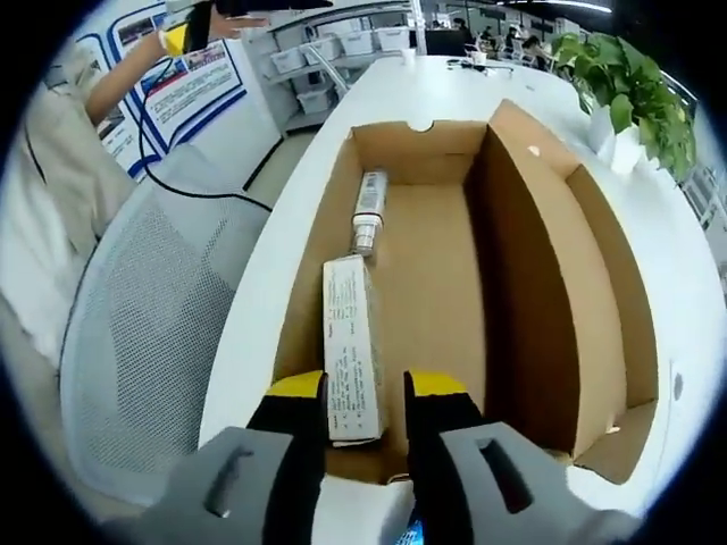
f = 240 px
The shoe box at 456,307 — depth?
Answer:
0.193 metres.
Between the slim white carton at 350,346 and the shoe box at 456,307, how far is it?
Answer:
0.107 metres.
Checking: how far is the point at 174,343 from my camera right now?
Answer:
0.196 metres.
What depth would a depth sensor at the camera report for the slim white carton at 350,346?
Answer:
0.131 metres.
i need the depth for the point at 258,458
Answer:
0.045 metres.
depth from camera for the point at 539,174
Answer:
0.170 metres.
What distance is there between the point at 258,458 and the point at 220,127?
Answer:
2.004 metres.
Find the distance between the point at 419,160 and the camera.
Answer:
0.252 metres.
